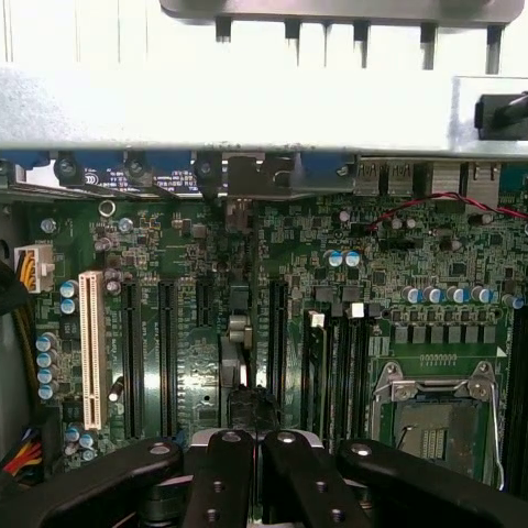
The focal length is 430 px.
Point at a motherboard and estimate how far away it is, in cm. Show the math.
Pixel: (364, 308)
Edges: (39, 355), (515, 327)
Size in pixels = sqrt((515 - 39)**2 + (355 - 327)**2) = 477 px
True size ~ 27.1 cm
Distance from the camera = focal length * true size / size in pixels = 430 * 27.1 / 477 = 24.4 cm
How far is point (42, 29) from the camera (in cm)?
24.0
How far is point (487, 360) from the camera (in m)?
0.25
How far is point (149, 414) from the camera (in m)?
0.25
